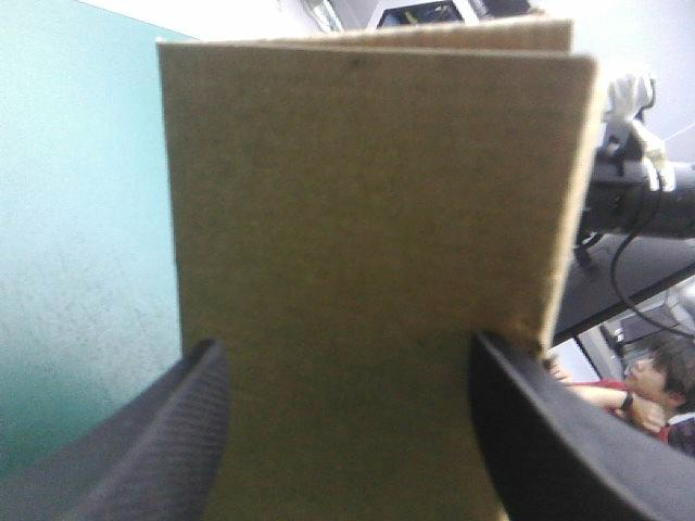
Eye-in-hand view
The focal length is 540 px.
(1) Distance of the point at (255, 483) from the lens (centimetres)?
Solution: 15.0
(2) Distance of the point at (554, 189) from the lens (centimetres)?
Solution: 10.7
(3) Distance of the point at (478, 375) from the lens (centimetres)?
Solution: 11.2
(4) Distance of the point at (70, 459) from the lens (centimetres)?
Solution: 7.3
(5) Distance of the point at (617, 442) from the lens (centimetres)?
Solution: 7.5
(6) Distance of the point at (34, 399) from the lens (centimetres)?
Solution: 34.3
